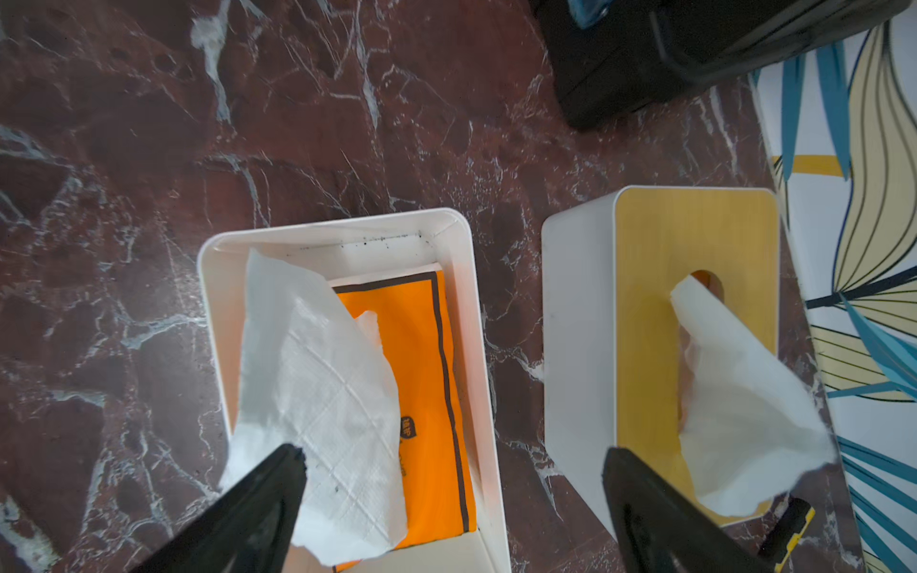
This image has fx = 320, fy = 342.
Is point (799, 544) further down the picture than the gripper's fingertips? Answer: yes
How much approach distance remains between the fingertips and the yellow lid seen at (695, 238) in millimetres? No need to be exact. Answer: 131 mm
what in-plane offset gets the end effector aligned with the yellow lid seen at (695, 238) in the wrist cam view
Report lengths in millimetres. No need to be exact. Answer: right 152 mm, up 21 mm
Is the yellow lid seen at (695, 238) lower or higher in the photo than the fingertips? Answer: higher
